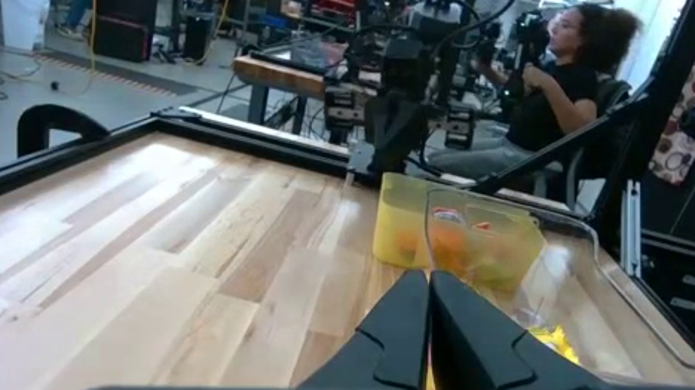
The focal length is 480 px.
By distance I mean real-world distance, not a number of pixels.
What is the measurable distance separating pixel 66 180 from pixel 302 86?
1.326m

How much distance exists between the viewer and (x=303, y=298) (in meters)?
0.433

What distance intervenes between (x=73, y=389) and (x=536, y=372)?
0.313 m

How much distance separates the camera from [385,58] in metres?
0.556

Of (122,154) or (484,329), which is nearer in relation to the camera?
(484,329)

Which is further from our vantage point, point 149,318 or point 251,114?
point 251,114

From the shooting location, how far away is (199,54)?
17.801ft

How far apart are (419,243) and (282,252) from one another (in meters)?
0.145

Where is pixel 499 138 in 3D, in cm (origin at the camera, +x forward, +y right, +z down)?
(224.0, 72.3, -26.7)

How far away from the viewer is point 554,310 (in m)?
0.507

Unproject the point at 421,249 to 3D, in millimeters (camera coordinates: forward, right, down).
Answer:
(518, 80, 60)

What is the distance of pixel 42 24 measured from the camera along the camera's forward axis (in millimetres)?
4726

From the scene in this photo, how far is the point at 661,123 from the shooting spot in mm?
675

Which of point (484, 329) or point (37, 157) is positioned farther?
point (37, 157)

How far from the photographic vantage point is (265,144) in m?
0.783

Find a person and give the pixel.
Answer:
(563, 67)

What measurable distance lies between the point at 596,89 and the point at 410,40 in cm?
180.6

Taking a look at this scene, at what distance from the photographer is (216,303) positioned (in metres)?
0.401
